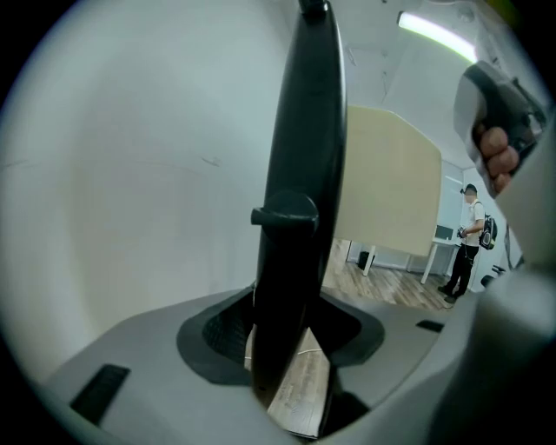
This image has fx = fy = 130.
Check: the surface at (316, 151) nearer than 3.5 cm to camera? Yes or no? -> No.
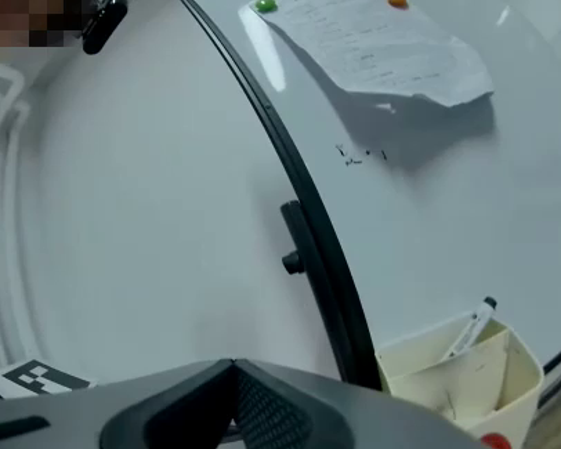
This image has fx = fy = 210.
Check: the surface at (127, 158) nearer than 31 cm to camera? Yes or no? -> No.
